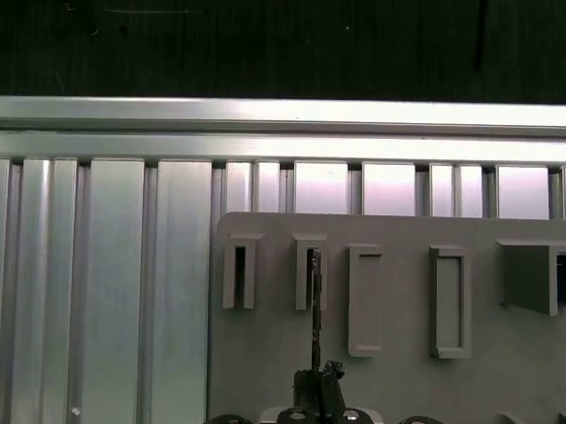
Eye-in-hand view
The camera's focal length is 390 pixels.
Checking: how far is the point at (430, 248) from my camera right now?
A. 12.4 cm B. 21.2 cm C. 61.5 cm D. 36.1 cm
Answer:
B
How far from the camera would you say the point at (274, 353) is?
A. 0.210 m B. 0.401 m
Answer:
A
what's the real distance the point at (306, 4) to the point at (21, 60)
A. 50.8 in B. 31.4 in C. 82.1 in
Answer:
B
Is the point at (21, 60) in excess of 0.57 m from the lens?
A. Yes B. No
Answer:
A
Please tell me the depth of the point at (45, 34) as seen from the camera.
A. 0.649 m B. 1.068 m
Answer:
B
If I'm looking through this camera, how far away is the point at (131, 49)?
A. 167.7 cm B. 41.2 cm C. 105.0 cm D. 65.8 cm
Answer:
C
